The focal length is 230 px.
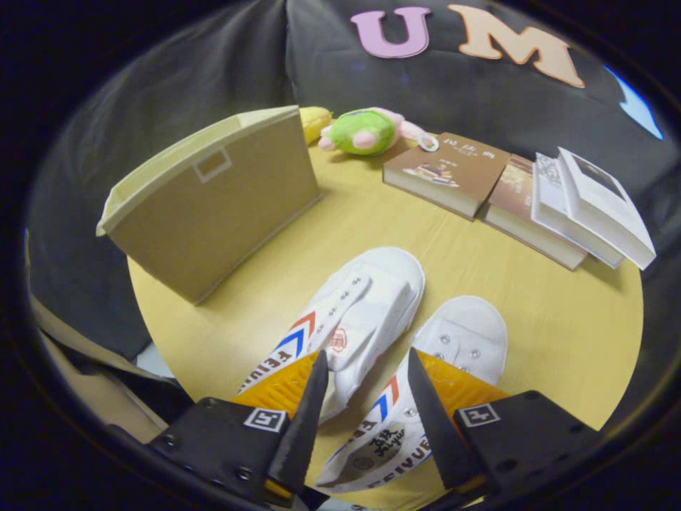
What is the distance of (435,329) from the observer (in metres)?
0.16

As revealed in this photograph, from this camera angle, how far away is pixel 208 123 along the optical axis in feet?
2.13

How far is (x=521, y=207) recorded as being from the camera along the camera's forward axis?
0.800 feet

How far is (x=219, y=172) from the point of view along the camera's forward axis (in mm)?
211

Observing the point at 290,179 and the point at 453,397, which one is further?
the point at 290,179

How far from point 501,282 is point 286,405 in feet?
0.83

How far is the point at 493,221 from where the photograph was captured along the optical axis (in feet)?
0.89

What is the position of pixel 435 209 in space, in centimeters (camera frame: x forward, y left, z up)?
(31.2, -13.5, 7.8)

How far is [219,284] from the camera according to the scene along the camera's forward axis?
11.16 inches

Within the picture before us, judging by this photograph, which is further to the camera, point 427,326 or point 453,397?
point 427,326

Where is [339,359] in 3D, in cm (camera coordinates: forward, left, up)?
(14.4, 0.3, -8.1)

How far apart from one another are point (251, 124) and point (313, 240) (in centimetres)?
19.0

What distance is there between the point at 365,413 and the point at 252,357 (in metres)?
0.13

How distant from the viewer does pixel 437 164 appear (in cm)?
33.7

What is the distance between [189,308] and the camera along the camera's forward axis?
0.26m

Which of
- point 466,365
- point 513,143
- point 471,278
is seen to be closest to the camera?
point 466,365

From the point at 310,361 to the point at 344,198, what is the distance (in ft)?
0.98

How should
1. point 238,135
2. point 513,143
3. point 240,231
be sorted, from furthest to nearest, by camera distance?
point 513,143, point 240,231, point 238,135

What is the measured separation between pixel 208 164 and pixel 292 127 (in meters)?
0.12

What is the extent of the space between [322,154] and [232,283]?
382 mm

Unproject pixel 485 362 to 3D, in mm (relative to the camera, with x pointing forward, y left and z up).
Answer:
(133, -107, -93)

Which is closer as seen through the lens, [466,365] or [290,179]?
[466,365]

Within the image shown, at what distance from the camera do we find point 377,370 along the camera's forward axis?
18.8 cm
